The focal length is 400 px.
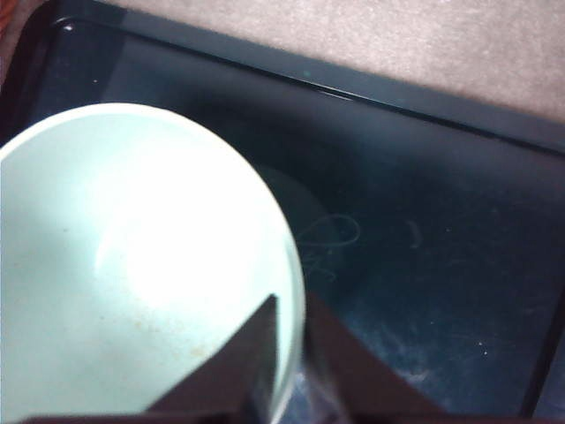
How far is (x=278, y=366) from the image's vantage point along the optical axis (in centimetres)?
10.7

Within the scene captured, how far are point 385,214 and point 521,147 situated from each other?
55mm

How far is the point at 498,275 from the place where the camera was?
0.147 m

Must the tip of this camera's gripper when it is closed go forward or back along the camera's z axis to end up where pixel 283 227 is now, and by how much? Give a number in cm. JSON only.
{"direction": "back", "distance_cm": 2.1}

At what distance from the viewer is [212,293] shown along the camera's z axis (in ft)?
0.509

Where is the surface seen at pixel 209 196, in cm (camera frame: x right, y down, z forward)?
(-3.0, -0.5, 14.8)

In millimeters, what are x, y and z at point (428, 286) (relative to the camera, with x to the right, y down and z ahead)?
(53, 29, 152)

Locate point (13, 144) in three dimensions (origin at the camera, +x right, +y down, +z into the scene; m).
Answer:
(-0.085, -0.020, 0.123)

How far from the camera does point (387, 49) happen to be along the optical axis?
0.163 metres

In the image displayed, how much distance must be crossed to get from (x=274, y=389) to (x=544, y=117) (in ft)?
0.447

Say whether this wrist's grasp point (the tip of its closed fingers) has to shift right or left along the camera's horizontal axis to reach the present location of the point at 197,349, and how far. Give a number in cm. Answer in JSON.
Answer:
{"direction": "left", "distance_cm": 3.6}

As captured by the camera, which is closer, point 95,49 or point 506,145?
point 506,145

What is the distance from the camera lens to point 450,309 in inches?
5.89

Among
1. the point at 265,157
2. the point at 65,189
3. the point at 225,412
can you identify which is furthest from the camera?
the point at 265,157

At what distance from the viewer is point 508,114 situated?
146mm

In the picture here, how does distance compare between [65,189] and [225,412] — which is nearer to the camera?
[225,412]

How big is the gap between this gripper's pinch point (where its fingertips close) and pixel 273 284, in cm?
1.2

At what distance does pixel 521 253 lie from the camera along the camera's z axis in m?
0.146

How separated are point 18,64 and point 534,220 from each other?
9.26 inches

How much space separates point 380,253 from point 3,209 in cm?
13.3

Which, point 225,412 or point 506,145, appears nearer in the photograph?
point 225,412

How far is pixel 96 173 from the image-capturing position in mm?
143

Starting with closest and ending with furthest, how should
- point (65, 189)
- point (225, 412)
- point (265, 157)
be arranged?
point (225, 412) → point (65, 189) → point (265, 157)

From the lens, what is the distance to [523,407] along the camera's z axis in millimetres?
143

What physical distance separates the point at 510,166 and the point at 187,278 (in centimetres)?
13.0

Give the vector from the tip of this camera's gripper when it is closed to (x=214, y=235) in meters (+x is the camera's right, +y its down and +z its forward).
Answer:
(-0.030, -0.020, 0.030)

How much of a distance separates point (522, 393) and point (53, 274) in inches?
7.01
